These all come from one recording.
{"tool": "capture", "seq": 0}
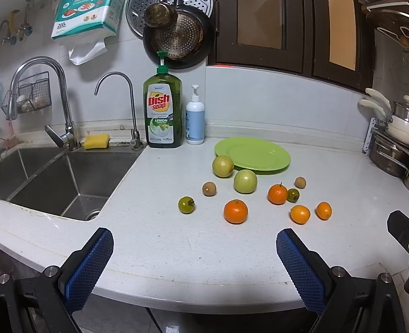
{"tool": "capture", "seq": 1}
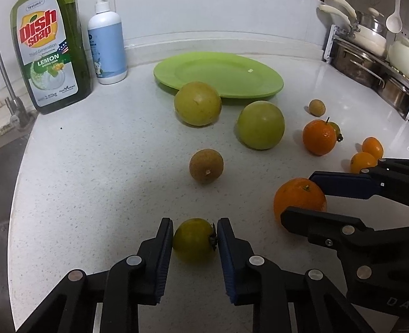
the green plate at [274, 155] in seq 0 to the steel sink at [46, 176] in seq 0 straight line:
0.747 m.
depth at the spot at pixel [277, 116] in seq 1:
0.178 m.
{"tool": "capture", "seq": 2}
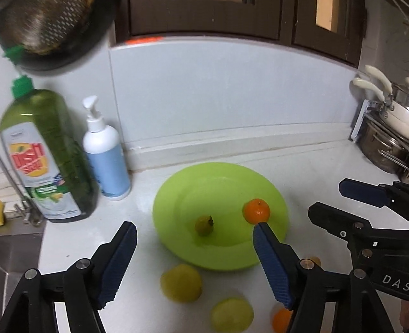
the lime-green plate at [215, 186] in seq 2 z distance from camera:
0.365 m.
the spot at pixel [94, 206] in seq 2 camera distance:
0.313 m.
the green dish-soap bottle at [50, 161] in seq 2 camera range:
0.205 m.
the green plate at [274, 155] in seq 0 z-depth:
0.560 m.
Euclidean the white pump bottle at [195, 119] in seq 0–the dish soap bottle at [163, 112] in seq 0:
0.100 m.
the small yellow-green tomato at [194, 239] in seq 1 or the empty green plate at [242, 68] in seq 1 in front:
The small yellow-green tomato.
